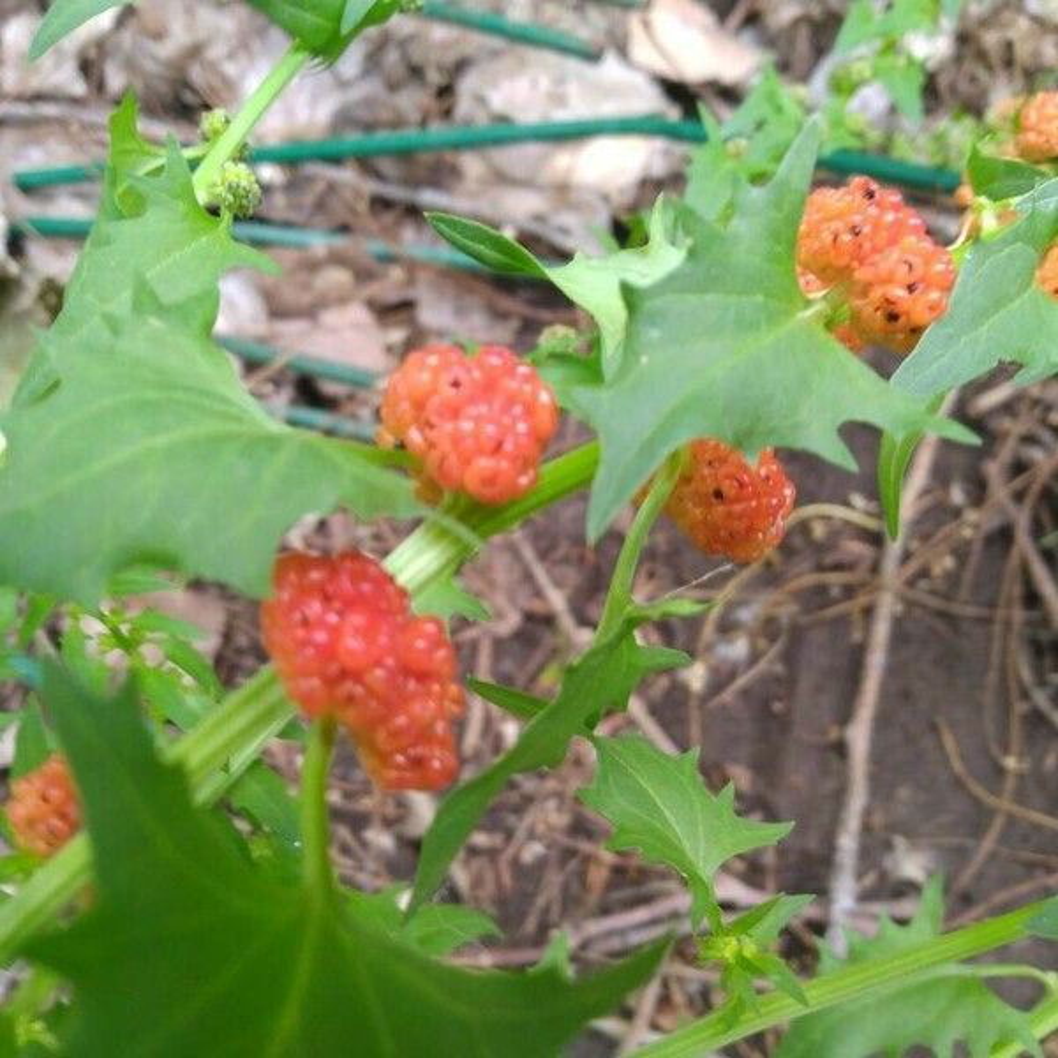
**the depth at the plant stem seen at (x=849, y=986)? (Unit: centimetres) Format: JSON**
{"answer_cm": 18.7}

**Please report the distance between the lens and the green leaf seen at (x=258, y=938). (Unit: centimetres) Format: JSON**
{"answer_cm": 13.4}

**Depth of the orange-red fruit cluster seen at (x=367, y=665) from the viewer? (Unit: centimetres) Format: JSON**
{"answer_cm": 13.6}

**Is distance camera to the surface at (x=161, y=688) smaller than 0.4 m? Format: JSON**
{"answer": true}

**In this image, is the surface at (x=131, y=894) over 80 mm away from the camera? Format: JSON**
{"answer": true}

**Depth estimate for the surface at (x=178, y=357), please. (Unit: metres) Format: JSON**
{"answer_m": 0.145}

